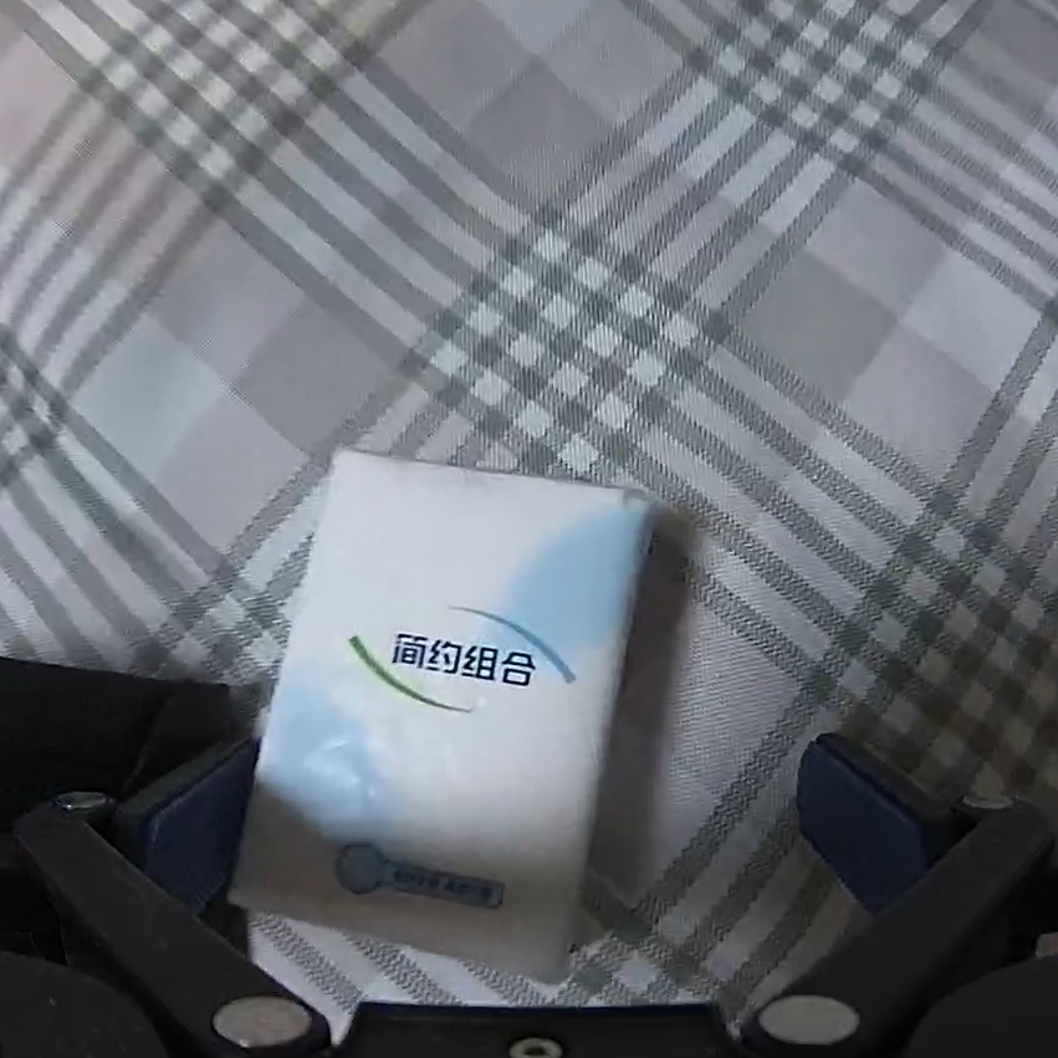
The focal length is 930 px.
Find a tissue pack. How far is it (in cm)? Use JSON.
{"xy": [458, 633], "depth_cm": 12.9}
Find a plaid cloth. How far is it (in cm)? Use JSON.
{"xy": [976, 162], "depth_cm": 17.9}
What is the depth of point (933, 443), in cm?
16.3
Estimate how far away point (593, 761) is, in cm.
12.3
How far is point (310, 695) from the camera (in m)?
0.129
